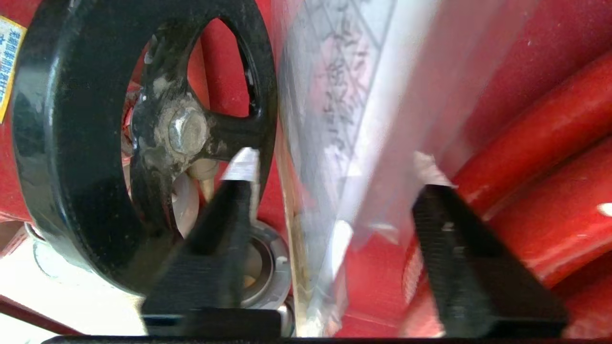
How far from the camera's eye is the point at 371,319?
17.93 inches

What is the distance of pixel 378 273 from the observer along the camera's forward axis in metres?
0.371

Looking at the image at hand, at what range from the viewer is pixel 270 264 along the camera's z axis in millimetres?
308

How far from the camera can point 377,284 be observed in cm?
39.0

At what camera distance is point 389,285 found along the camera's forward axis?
386 millimetres
